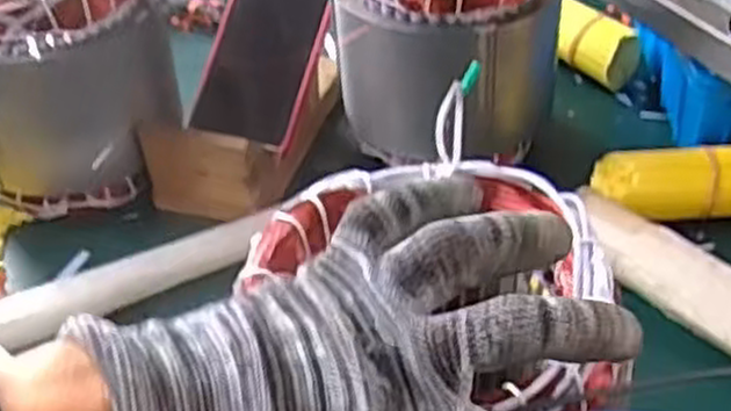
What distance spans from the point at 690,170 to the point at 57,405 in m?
0.455

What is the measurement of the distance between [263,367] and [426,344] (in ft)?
0.156

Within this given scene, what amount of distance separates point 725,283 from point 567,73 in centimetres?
28.1

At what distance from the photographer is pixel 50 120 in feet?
1.970

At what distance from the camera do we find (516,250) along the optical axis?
0.928 ft

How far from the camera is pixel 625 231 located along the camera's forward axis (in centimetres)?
55.3

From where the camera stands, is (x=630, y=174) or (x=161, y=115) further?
(x=161, y=115)

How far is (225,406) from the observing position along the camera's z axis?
10.35 inches

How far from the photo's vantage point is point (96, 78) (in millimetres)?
600

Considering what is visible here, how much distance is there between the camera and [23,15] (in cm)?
55.3

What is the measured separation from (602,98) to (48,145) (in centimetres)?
41.8

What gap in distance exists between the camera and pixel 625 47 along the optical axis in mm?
725

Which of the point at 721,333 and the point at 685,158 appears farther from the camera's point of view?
the point at 685,158

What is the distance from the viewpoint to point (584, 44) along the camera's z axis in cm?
73.3

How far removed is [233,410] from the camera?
0.262m

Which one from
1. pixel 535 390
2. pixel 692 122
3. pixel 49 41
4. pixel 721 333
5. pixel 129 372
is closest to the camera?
pixel 129 372

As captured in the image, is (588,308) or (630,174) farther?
(630,174)

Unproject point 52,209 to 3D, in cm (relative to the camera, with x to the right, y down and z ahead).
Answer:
(-21.7, 0.3, 64.3)

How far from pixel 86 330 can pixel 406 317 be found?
94mm

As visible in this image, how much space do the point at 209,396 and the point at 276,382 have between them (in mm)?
20

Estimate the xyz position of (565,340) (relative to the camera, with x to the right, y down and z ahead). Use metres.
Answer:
(0.057, 0.039, 0.261)

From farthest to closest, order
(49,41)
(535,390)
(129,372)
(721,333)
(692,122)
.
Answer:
(692,122) → (49,41) → (721,333) → (535,390) → (129,372)

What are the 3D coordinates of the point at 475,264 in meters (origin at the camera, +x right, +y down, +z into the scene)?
(0.033, 0.018, 0.277)
